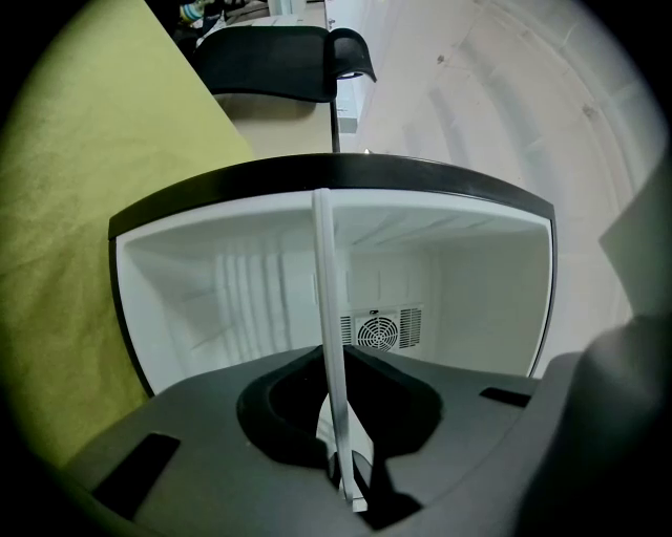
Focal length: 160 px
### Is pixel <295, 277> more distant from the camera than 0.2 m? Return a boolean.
true

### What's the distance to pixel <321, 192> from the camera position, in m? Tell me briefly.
The depth is 0.083 m.

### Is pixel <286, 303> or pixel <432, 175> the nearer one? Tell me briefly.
Pretty sure it's pixel <432, 175>.

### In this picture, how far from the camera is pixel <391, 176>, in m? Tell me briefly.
Around 0.073 m.

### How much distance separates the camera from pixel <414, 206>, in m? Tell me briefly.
It's 0.077 m away.

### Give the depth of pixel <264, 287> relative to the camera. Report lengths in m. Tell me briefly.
0.267 m from the camera.

